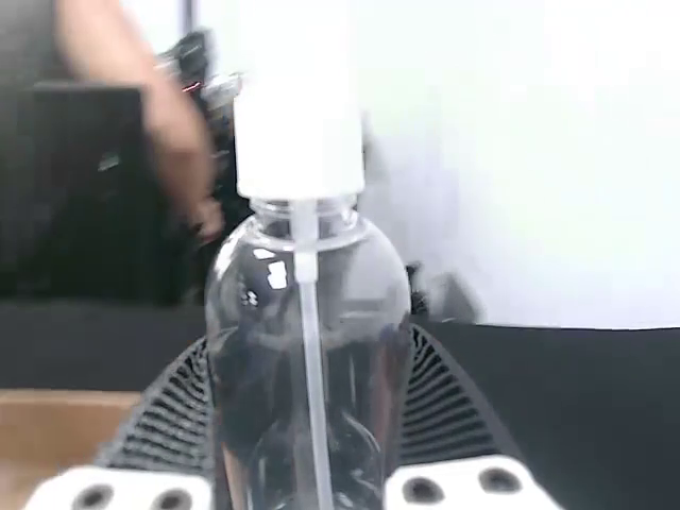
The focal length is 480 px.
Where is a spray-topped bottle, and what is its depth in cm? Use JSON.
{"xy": [308, 303], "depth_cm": 9.8}
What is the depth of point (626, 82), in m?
0.724
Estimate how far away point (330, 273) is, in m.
0.098
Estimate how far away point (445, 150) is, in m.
1.309
